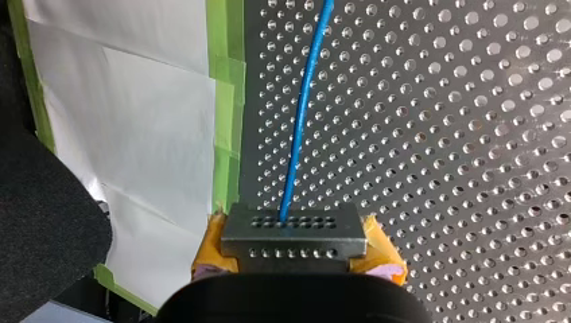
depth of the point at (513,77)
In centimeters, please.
Estimated at 31 centimeters.
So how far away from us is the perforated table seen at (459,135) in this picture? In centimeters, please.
35 centimeters, roughly.
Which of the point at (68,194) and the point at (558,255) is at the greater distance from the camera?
It's the point at (68,194).
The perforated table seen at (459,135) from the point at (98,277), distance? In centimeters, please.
My estimate is 73 centimeters.
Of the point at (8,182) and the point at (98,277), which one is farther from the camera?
That would be the point at (98,277).
